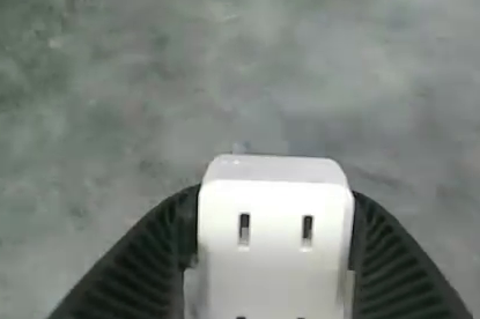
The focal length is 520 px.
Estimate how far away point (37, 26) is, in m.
0.159
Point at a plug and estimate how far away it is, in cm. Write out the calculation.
Position in the image: (277, 215)
Endpoints: (199, 276), (346, 278)
Apparent size = sqrt((346 - 199)^2 + (278 - 276)^2) = 147 px
Physical size: about 3.2 cm
Depth = focal length * physical size / apparent size = 520 * 3.2 / 147 = 11.3 cm
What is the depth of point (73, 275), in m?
0.174
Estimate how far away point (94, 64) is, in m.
0.163
